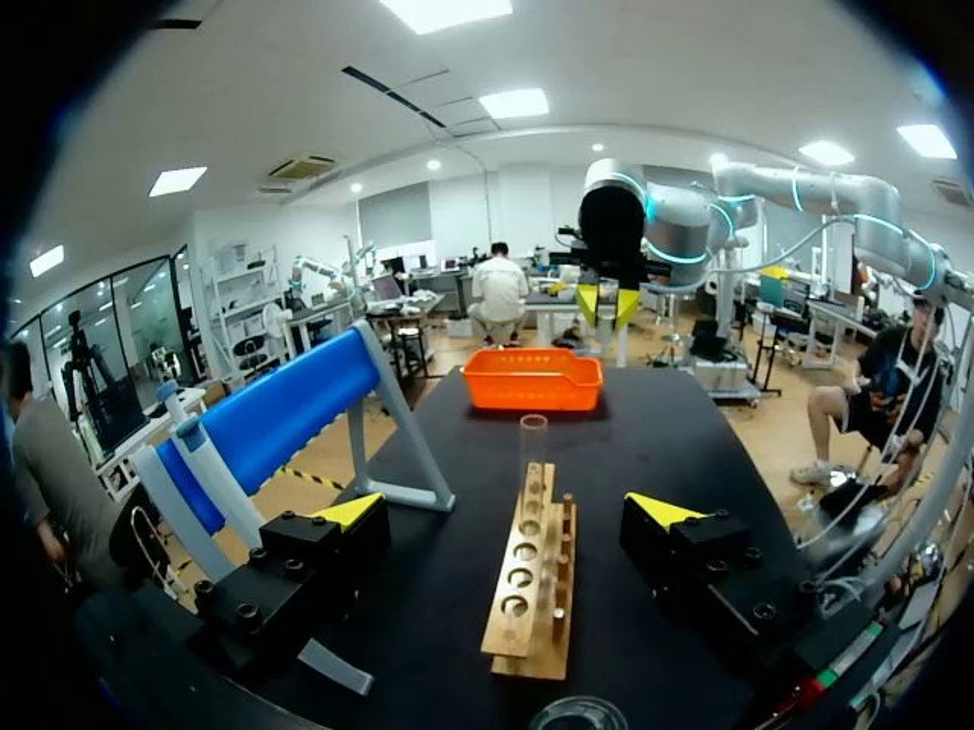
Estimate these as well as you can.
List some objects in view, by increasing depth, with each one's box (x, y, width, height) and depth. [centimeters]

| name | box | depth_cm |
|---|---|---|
| wooden test tube rack | [481, 464, 96, 216] | 19.8 |
| orange plastic basket | [463, 348, 140, 63] | 63.9 |

